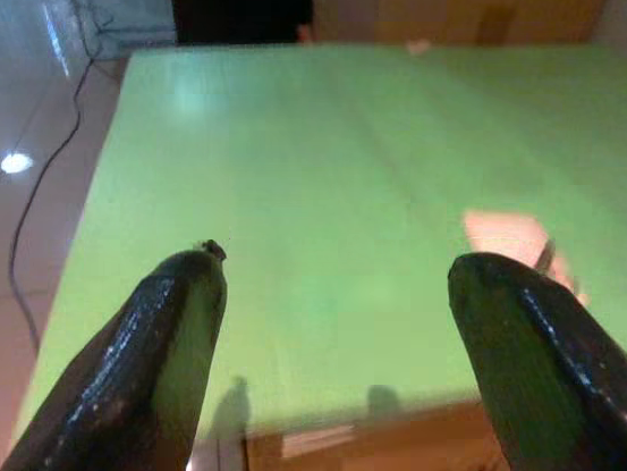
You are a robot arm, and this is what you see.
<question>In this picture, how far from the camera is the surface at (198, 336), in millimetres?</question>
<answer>Roughly 82 mm.</answer>
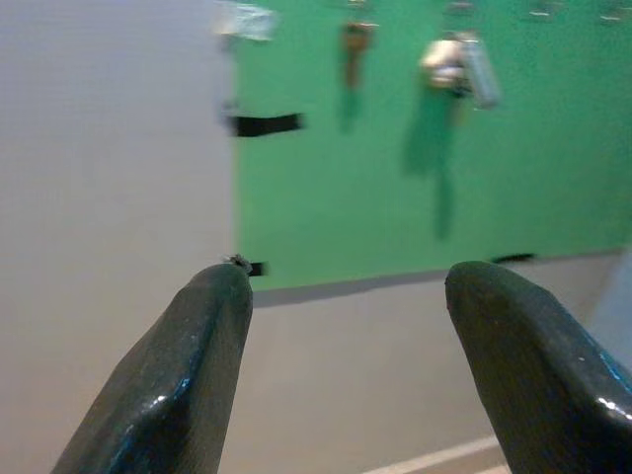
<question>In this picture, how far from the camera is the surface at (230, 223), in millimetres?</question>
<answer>Roughly 405 mm.</answer>
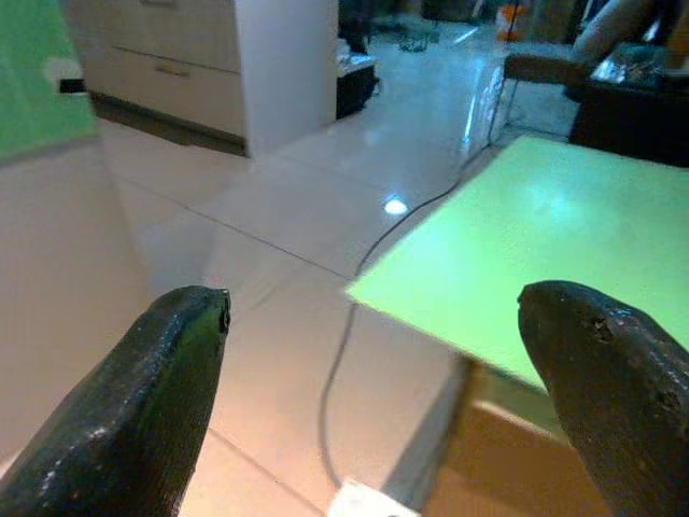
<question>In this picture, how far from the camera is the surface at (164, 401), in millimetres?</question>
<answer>Roughly 64 mm.</answer>
